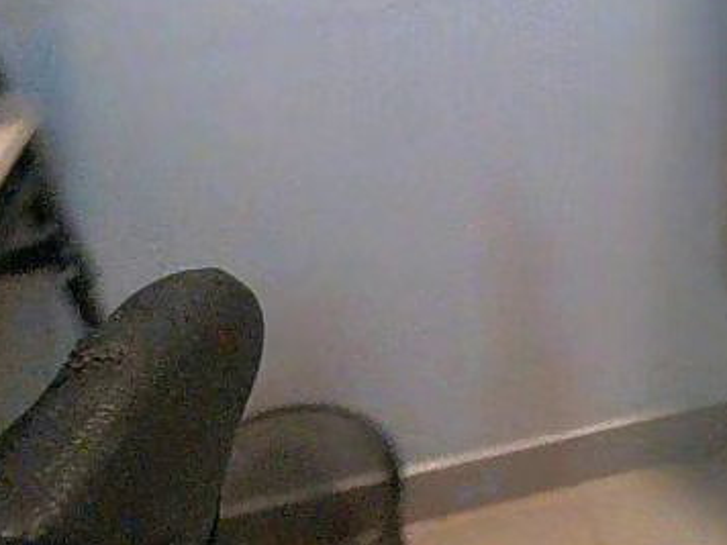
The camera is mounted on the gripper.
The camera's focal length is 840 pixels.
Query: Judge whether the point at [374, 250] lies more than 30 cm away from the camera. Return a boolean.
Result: True
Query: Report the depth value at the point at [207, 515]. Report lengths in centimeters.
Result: 8.5 cm
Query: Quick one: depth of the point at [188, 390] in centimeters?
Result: 8.0 cm
